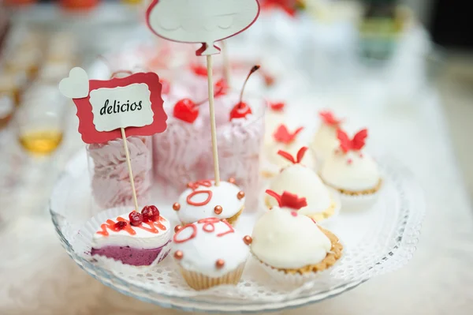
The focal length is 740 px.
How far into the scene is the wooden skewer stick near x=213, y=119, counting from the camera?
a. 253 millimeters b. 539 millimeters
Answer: b.
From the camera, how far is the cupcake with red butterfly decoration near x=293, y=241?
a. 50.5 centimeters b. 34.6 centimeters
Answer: a.
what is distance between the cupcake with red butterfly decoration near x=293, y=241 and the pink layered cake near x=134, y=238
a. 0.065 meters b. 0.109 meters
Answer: b.
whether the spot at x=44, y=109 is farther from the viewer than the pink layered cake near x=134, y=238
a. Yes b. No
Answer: a.
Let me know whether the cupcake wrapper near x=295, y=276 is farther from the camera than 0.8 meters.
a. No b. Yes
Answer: a.
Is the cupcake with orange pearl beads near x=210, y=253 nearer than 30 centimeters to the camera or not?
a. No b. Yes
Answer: a.
